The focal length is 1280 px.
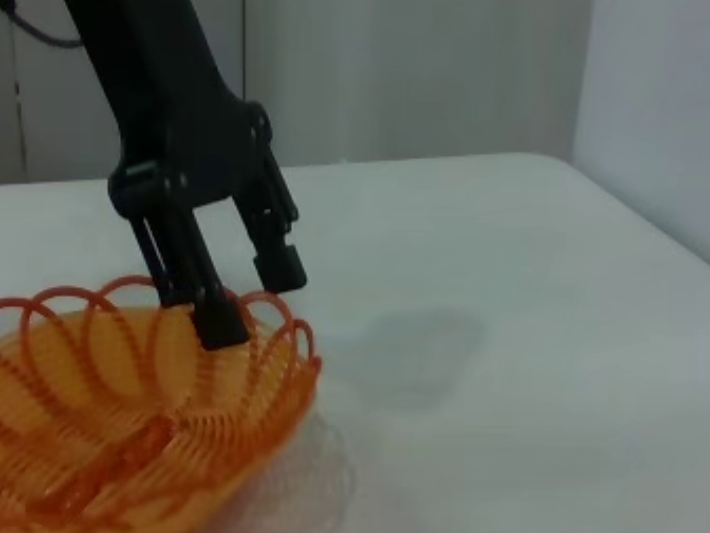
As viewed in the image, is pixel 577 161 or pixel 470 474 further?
pixel 577 161

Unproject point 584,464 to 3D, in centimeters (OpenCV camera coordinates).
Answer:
(9.8, 8.4, 54.2)

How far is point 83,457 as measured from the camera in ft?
1.659

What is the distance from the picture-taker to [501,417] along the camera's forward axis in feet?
1.878

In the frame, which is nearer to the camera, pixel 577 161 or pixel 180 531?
pixel 180 531

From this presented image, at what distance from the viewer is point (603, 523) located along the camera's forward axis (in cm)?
50.4

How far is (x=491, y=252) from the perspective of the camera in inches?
29.29

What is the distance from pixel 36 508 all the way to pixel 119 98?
155 millimetres

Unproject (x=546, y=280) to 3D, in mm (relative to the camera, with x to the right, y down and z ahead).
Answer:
(107, 8, 715)

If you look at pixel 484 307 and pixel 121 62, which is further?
pixel 484 307

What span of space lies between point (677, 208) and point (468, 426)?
0.941ft

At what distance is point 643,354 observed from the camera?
2.099ft

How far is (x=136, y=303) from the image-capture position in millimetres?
653

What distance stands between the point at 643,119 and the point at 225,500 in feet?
1.432

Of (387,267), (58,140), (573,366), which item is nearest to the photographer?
(573,366)

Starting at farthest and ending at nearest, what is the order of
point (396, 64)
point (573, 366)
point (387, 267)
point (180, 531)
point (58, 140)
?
point (58, 140) > point (396, 64) > point (387, 267) > point (573, 366) > point (180, 531)

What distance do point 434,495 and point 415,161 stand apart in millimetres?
399

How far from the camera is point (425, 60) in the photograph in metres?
1.431

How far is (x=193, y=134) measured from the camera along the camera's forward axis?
46.9cm

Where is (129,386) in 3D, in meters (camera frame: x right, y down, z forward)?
(-0.095, 0.050, 0.536)

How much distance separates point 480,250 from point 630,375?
0.503 ft

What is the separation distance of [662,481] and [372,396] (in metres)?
0.133

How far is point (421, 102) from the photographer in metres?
1.461
